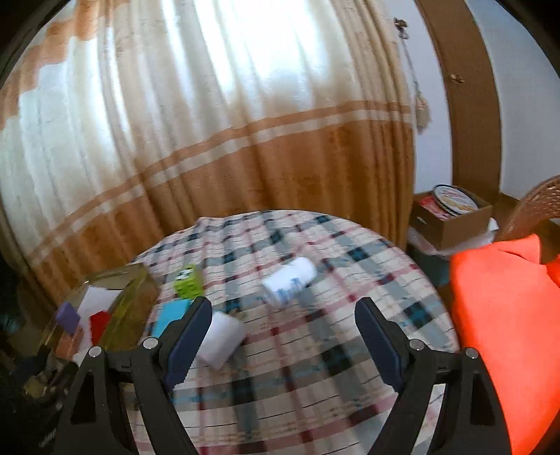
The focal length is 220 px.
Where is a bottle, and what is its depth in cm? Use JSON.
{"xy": [289, 285], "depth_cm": 20.7}
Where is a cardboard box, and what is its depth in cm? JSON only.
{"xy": [452, 217], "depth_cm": 63.8}
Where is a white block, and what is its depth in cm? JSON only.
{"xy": [222, 338], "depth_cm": 17.7}
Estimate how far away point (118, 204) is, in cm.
54.0
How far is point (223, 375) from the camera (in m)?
0.163
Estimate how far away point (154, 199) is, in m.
0.562
